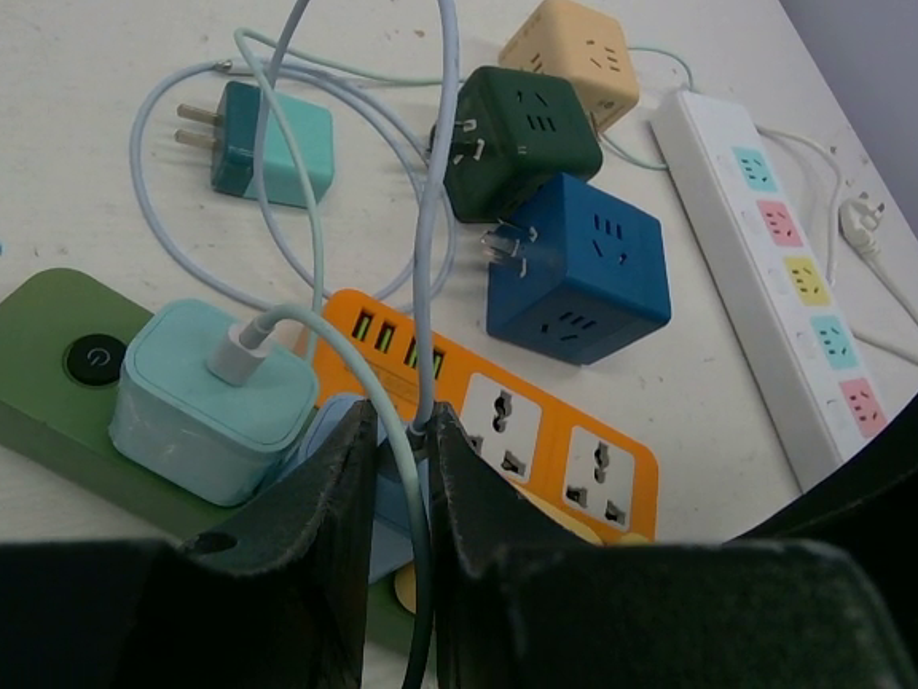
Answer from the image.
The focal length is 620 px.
**Question:** Scanning the photo bottom row first and moving up, which gets encountered later, the dark green cube located at x=525, y=139 or the teal charger?
(1) the dark green cube
(2) the teal charger
**Answer:** (1) the dark green cube

**Question:** Pulled directly away from the camera, would the tan cube located at x=572, y=53 lead the way ahead of the teal charger?
(1) yes
(2) no
**Answer:** (1) yes

**Question:** A laser rangefinder at the camera fires one pulse that strikes both the teal charger and the tan cube located at x=572, y=53. Does the reflection off the teal charger come back later?
(1) no
(2) yes
**Answer:** (1) no

**Question:** Is the x-value of the teal charger larger than that of the tan cube located at x=572, y=53 in the image?
(1) no
(2) yes
**Answer:** (1) no

**Question:** Would the teal charger survive a crop that discards the right half of the image?
(1) yes
(2) no
**Answer:** (1) yes

**Question:** To reach the loose teal plug starting at the dark green cube located at x=525, y=139, which would be the wrong way to move in the image, left or right?
(1) left
(2) right
**Answer:** (2) right

